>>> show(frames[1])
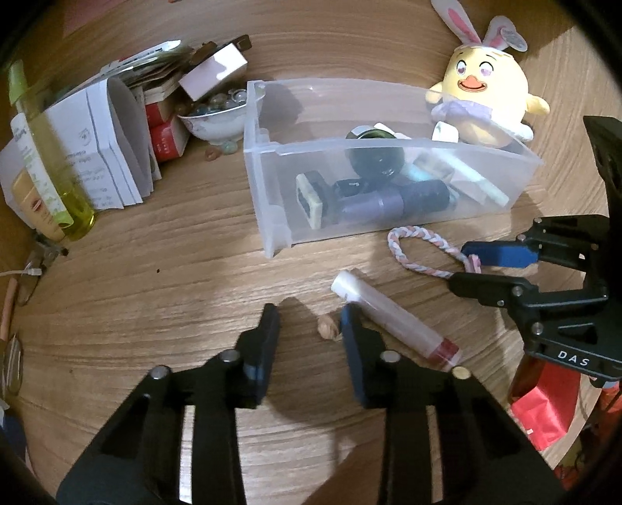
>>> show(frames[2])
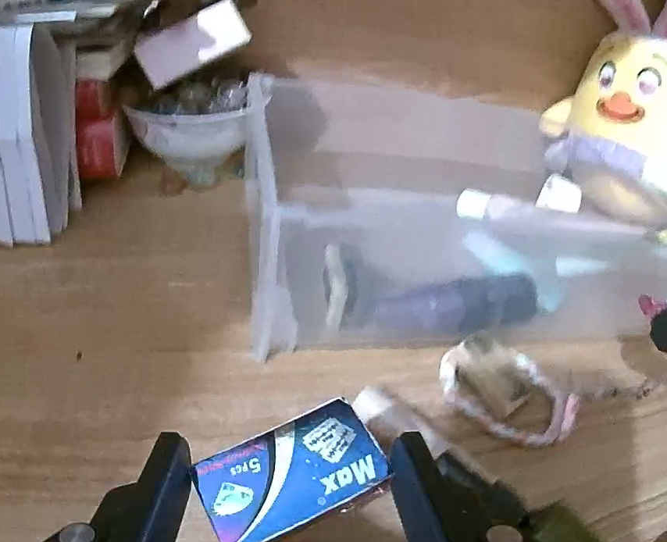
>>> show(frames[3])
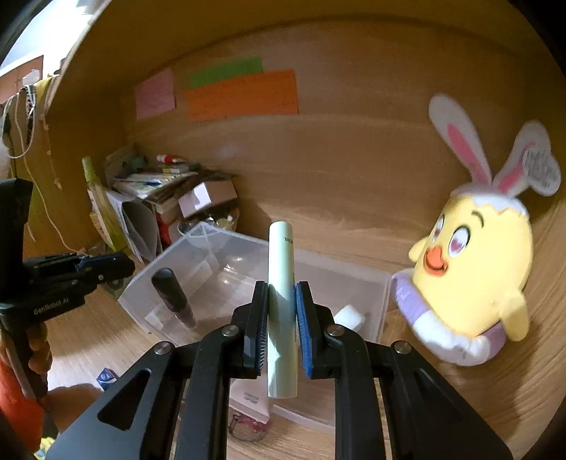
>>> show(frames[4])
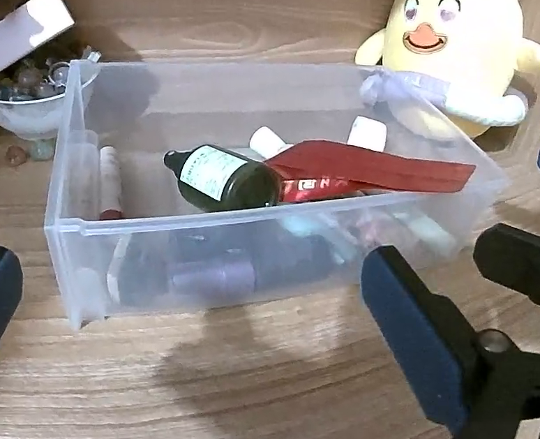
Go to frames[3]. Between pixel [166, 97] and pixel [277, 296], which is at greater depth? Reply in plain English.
The more distant is pixel [166, 97].
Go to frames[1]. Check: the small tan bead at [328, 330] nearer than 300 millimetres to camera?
yes
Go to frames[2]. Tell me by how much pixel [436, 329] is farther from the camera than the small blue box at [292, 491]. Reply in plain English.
Pixel [436, 329] is 117 millimetres farther back.
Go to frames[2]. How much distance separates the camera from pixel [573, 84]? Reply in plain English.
I'd estimate 432 millimetres.
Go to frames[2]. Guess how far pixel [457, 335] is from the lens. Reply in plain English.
Estimated at 231 millimetres.
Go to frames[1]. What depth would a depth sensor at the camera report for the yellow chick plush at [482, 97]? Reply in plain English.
It's roughly 211 millimetres from the lens.
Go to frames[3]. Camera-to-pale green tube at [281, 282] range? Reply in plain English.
Close to 117 millimetres.
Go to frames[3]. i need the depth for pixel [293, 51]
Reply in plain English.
207 millimetres, roughly.
